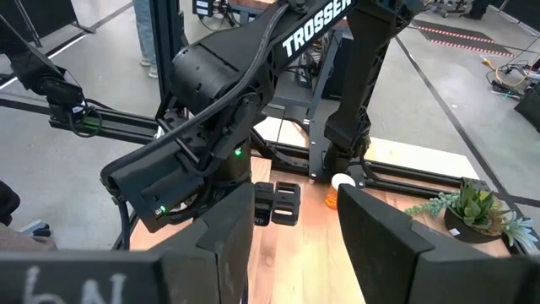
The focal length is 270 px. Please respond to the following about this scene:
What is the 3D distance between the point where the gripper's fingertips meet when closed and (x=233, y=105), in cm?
12.0

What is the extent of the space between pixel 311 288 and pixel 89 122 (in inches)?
23.14

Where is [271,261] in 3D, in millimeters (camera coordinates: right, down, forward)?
(2, 190, 465)

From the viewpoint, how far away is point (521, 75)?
322.9cm

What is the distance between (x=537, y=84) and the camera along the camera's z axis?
2719 millimetres

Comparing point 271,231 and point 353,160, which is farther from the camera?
point 353,160

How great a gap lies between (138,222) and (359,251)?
428 millimetres

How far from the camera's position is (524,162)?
2150 millimetres

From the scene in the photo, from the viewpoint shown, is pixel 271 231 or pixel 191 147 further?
pixel 271 231

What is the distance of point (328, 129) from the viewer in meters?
0.539

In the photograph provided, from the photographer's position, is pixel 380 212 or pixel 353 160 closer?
pixel 380 212

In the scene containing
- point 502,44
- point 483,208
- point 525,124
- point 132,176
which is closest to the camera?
point 132,176

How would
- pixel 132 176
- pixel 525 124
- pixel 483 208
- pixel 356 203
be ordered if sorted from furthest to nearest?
pixel 525 124 → pixel 483 208 → pixel 132 176 → pixel 356 203

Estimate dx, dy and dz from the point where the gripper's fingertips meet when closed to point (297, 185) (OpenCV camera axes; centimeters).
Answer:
(2.6, 2.8, 25.2)

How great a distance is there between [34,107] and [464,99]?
12.272 ft

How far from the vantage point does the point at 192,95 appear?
0.216 metres

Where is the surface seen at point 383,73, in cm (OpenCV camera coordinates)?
(122.8, -83.3, 294.1)

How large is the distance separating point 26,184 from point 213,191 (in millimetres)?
1676

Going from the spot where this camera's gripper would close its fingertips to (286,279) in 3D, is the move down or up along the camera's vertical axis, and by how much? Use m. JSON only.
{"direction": "down", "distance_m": 0.194}

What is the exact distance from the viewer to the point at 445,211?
22.40 inches

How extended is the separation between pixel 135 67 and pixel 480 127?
3.177m

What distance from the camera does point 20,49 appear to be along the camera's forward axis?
0.512 m

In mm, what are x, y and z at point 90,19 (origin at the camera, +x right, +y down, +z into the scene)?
(-2060, -1495, 3100)

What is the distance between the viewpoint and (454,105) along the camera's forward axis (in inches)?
104.03

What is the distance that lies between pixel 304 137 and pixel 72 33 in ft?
10.538

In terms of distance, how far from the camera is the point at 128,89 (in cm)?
224.1

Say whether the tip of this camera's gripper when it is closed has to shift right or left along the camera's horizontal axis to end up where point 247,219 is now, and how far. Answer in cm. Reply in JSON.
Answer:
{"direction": "left", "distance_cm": 1.8}
